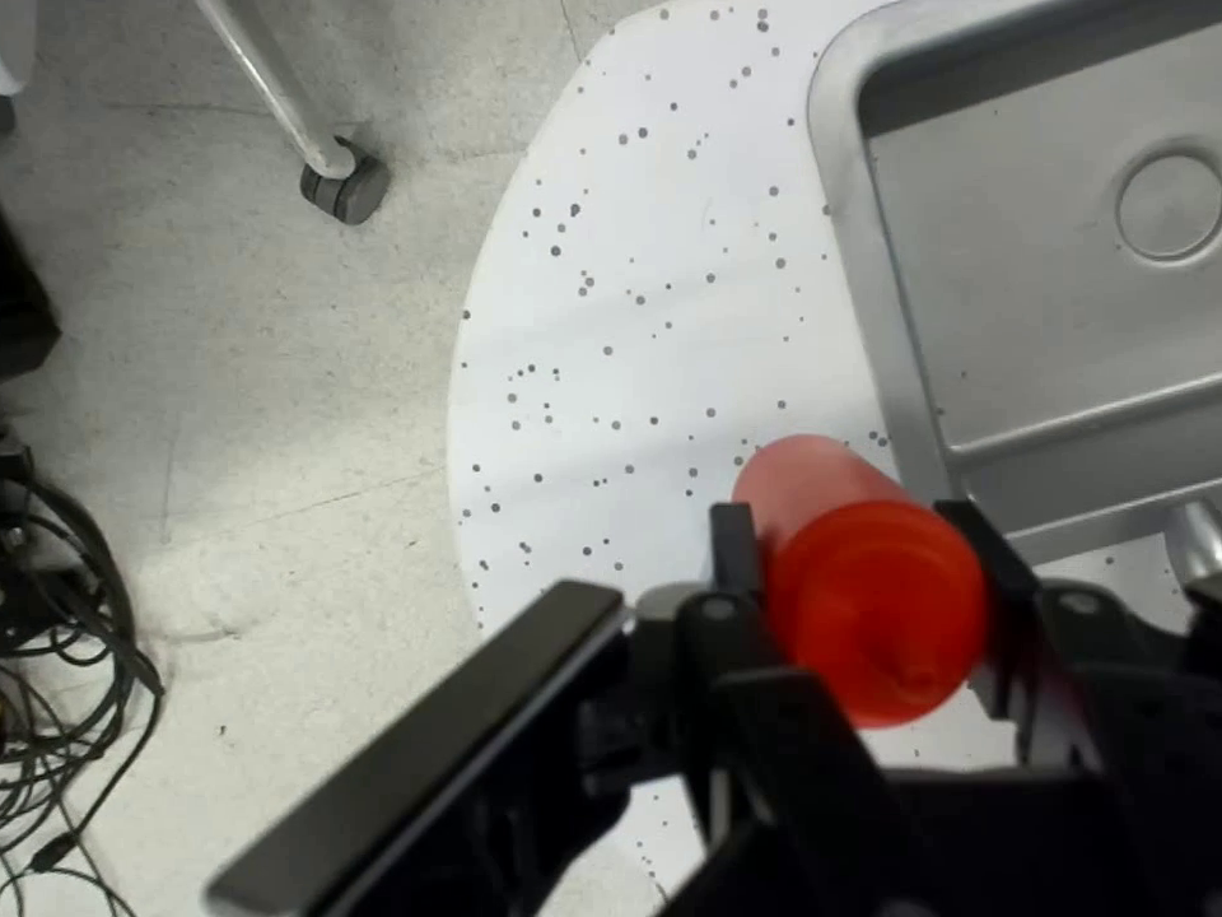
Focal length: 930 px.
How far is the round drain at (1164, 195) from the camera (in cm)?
34.7
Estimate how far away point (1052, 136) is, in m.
0.338
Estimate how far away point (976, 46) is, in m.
0.289
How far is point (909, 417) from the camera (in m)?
0.299
